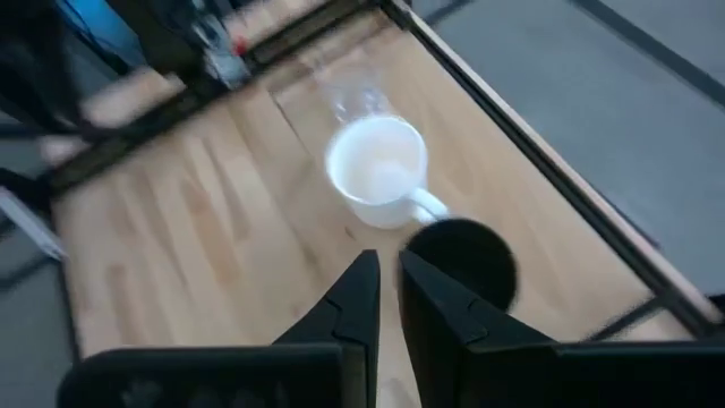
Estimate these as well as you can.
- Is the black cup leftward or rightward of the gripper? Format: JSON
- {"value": "right"}
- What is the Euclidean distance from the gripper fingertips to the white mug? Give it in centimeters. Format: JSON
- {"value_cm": 26.7}
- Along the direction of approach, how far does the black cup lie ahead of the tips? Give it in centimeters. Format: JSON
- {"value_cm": 13.7}
